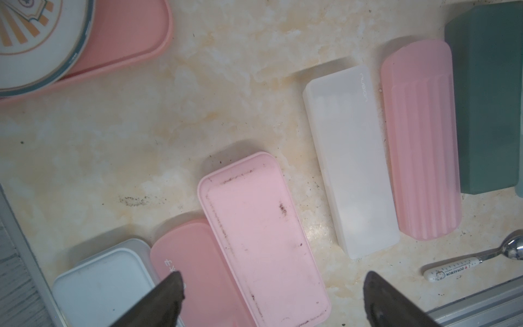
How far vertically does the green case @ column 483, row 34 sit from the gripper's forward line, in the gripper's own frame in cm? Leave out the unit. Count up as positive.
12.4
distance camera the green case @ column 483, row 34
Answer in cm. Leave out the unit.
19.8
Along the gripper's pointing direction, how far is the fingertip plane from the pink case @ column 416, row 69 in cm? Leave out the unit.
17.1
How far should you strafe to line up with the pink case @ column 416, row 69 in cm? Leave out the unit. Positive means right.
16.9
Is the tool tip left of the green case @ column 483, row 34? Write 1 for yes and 0 for no.
1
